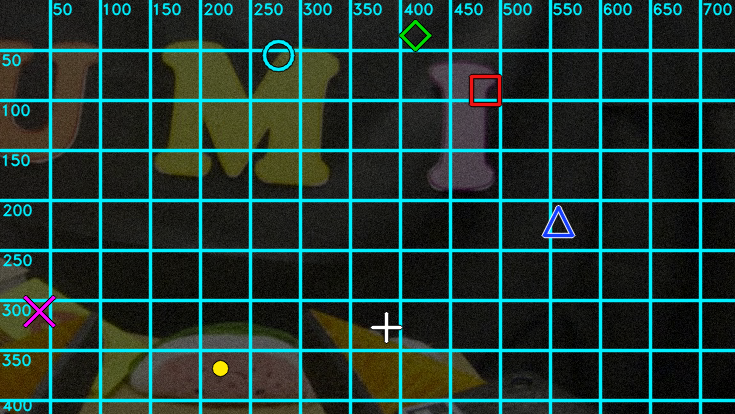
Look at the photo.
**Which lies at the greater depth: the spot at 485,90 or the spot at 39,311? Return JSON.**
{"value": "spot at 485,90"}

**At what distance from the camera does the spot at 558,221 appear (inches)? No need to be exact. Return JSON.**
{"value_in": 38}

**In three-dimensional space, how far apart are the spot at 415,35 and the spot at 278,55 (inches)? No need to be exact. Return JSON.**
{"value_in": 12}

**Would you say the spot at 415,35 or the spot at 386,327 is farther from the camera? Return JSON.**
{"value": "spot at 386,327"}

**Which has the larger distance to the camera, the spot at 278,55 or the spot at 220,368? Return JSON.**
{"value": "spot at 278,55"}

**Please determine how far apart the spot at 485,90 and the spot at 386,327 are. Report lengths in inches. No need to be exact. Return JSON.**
{"value_in": 25}

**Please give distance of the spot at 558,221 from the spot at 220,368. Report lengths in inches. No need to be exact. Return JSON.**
{"value_in": 33}

